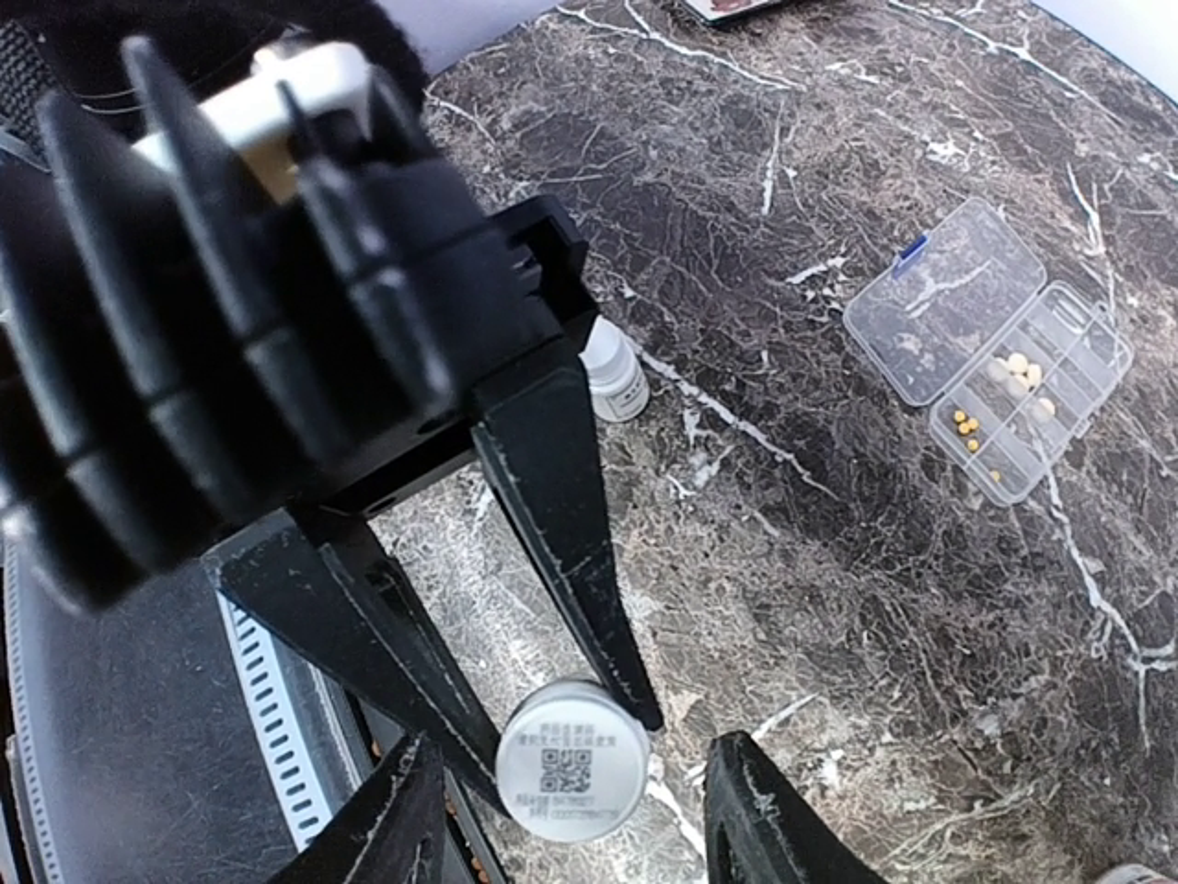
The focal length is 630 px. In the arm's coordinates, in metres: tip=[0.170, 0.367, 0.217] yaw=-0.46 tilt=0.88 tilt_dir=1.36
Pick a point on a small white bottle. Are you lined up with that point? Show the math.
Small white bottle: pixel (619, 387)
Going straight down, the gripper lands at: (576, 763)
Gap right in the picture ≈ -0.027 m, after correcting for the viewing angle (in raw pixels, the point is right of the landing spot)
Gap up in the picture ≈ 0.158 m
Picture right, in the arm's axes = (cos(yaw), sin(yaw)) = (cos(-0.46), sin(-0.46)) = (0.896, -0.444)
Picture up, in the arm's axes = (-sin(yaw), cos(yaw)) = (0.444, 0.896)
Move = gap right · picture right + gap up · picture up = -0.027 · (0.896, -0.444) + 0.158 · (0.444, 0.896) = (0.046, 0.154) m
Target = tip + move = (0.170, 0.367) + (0.046, 0.154) = (0.216, 0.521) m
Distance to move = √(0.046² + 0.154²) = 0.161 m
Lined up (within 0.02 m)? 0.161 ≥ 0.02, so no
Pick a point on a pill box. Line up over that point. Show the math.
Pill box: pixel (967, 299)
Going straight down, the gripper lands at: (576, 763)
Gap right in the picture ≈ 0.174 m
Gap up in the picture ≈ 0.206 m
Picture right, in the arm's axes = (cos(yaw), sin(yaw)) = (cos(-0.46), sin(-0.46)) = (0.896, -0.444)
Picture up, in the arm's axes = (-sin(yaw), cos(yaw)) = (0.444, 0.896)
Move = gap right · picture right + gap up · picture up = 0.174 · (0.896, -0.444) + 0.206 · (0.444, 0.896) = (0.247, 0.107) m
Target = tip + move = (0.170, 0.367) + (0.247, 0.107) = (0.417, 0.474) m
Distance to move = √(0.247² + 0.107²) = 0.269 m
Already lined up (within 0.02 m)? 0.269 ≥ 0.02, so no
